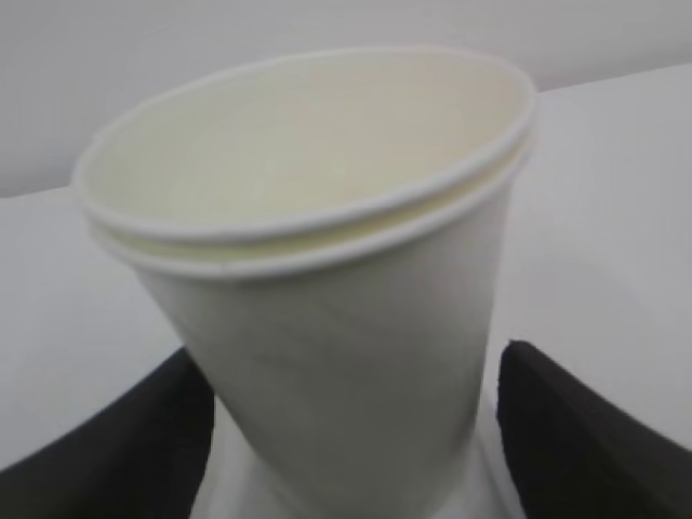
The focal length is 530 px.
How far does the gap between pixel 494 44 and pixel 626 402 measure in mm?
243

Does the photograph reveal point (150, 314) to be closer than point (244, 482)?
No

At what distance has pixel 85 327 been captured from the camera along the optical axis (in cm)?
18.2

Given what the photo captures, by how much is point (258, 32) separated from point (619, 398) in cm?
24.5

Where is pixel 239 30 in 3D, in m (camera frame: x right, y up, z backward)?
(-0.057, 0.113, -0.285)

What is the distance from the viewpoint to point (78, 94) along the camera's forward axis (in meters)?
0.289

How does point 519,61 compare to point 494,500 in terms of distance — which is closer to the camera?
point 494,500

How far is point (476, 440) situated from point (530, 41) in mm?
265

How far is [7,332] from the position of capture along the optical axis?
0.608 ft

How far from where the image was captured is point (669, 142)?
0.241 meters

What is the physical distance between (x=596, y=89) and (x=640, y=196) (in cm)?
12.5

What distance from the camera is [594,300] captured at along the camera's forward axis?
0.531ft

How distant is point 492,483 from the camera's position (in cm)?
11.9

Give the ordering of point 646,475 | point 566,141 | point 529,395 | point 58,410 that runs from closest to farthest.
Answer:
1. point 646,475
2. point 529,395
3. point 58,410
4. point 566,141

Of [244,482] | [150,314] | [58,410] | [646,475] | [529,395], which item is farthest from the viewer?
[150,314]

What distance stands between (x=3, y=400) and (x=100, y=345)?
0.029 metres

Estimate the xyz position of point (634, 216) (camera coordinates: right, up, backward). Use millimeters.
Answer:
(105, 9, -196)

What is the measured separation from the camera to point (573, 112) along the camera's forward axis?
0.928ft

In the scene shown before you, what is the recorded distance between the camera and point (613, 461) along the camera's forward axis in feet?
0.231

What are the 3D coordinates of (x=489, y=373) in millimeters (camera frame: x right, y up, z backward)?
(39, -36, -145)

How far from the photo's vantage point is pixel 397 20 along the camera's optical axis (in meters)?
0.298

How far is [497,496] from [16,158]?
1.001ft

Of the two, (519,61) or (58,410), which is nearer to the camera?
(58,410)
